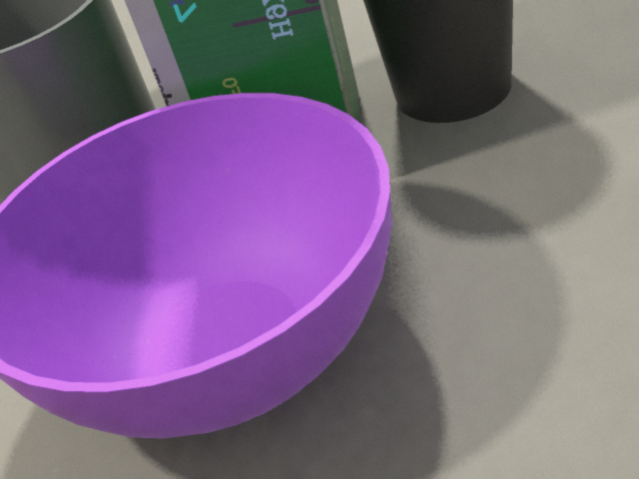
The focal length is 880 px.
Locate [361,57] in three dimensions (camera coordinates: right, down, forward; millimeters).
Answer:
(22, -94, 456)

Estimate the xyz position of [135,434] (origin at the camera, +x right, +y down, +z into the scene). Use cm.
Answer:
(-5.3, 5.7, 25.5)

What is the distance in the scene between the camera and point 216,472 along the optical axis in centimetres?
27.8

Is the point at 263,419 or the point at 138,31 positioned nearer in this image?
the point at 263,419

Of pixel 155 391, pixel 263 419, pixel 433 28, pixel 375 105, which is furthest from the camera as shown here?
pixel 375 105

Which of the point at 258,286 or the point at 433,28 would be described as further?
the point at 433,28

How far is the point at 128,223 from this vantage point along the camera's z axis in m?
0.343

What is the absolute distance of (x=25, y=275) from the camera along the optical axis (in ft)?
1.024

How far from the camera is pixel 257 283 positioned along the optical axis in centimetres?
33.5

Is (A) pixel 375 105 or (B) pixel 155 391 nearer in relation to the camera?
(B) pixel 155 391

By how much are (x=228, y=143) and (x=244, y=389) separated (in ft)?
0.426

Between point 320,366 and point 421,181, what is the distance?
5.15 inches

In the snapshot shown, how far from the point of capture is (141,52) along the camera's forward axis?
0.520 metres

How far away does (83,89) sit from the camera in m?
0.370

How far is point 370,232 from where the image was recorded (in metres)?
0.254

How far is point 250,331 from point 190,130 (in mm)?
83

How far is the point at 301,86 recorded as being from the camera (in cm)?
33.9

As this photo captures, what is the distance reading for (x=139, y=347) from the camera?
32.2cm

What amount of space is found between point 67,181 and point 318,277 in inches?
3.95

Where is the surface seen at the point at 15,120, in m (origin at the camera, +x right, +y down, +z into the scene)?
(-0.126, -0.049, 0.365)

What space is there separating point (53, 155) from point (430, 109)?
16.6 cm

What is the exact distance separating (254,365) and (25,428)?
12.1 cm

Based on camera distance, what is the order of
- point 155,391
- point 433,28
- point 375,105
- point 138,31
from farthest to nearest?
point 375,105 > point 433,28 > point 138,31 > point 155,391
